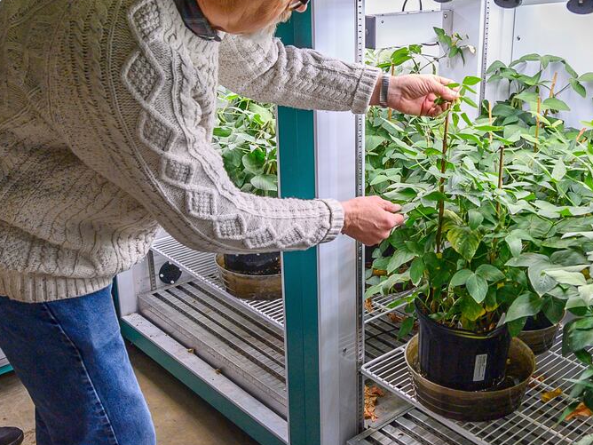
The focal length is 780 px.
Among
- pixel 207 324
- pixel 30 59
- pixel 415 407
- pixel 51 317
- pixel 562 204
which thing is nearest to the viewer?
pixel 30 59

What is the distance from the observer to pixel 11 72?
1.13m

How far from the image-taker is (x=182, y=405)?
8.17ft

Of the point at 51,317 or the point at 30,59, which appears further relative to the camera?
the point at 51,317

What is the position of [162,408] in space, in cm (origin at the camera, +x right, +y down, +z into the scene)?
(-43, 59, 248)

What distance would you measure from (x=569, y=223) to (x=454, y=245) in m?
0.24

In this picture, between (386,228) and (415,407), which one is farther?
(415,407)

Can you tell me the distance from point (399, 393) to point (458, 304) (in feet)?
0.98

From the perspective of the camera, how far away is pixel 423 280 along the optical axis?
1782mm

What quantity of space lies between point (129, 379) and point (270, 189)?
85cm

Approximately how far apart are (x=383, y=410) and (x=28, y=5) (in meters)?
1.43

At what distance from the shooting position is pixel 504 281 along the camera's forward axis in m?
1.63

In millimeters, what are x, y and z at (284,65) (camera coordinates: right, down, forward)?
(-23, -292, 1463)

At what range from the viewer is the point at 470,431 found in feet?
6.08

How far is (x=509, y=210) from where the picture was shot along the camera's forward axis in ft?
5.38

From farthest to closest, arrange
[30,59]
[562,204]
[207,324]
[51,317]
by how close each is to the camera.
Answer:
[207,324]
[562,204]
[51,317]
[30,59]

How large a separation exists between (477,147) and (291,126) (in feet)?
1.44

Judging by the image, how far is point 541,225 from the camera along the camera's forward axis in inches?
63.1

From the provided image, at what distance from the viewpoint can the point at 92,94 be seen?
1032mm

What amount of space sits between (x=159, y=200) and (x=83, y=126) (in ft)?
0.47

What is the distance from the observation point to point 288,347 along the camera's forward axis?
1.93 m

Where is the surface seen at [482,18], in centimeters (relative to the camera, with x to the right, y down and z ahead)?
(48, -53, 205)

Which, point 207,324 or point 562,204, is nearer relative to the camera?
point 562,204
